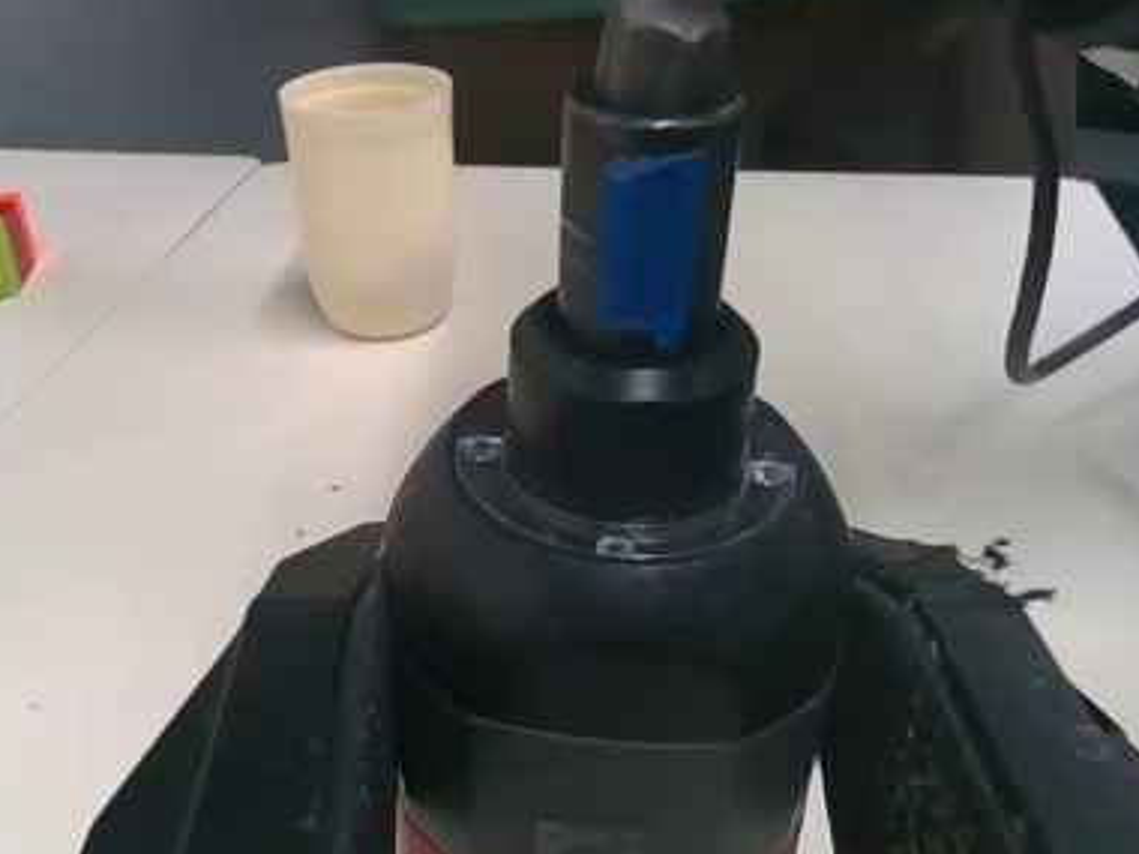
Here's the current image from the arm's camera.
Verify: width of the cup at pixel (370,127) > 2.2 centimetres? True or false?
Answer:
true
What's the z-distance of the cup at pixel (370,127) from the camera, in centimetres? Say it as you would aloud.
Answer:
forty centimetres
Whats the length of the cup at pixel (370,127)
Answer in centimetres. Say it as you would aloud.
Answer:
ten centimetres
